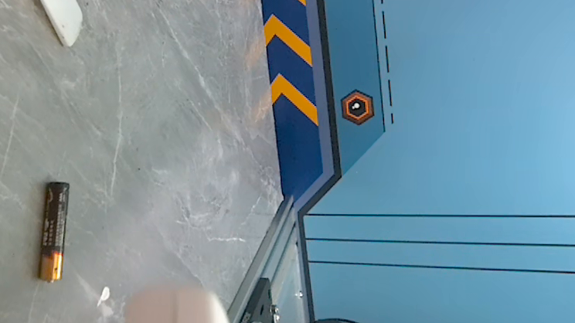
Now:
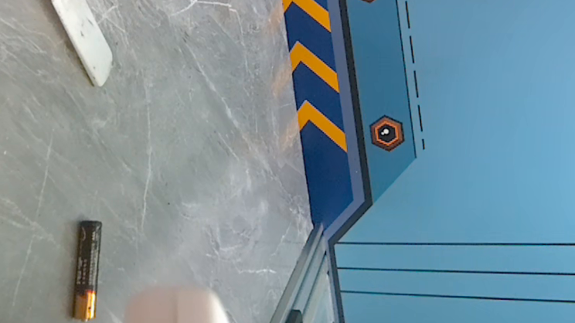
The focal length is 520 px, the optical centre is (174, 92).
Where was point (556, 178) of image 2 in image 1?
[517, 153]
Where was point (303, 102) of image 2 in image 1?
[276, 75]
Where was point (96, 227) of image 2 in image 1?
[64, 189]
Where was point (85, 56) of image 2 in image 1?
[54, 14]
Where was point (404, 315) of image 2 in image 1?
[369, 284]
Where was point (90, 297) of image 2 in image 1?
[56, 258]
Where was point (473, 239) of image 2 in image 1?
[436, 211]
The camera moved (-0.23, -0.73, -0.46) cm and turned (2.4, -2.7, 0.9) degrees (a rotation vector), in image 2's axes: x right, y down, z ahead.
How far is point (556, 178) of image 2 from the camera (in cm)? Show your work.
In image 1: (517, 153)
Lens distortion: small
With the camera's turn undone = (517, 153) rotated by (-2.4, 2.7, -0.9) degrees = (557, 172)
Shift in y = 172 - 178 = -6 px, too small to triangulate
Estimated depth ≈ 65.6 cm
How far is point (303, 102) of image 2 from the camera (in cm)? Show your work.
In image 1: (276, 75)
Lens distortion: small
With the camera's turn undone = (276, 75) rotated by (-2.4, 2.7, -0.9) degrees = (302, 95)
Shift in y = 95 - 102 = -7 px, too small to triangulate
Estimated depth ≈ 77.2 cm
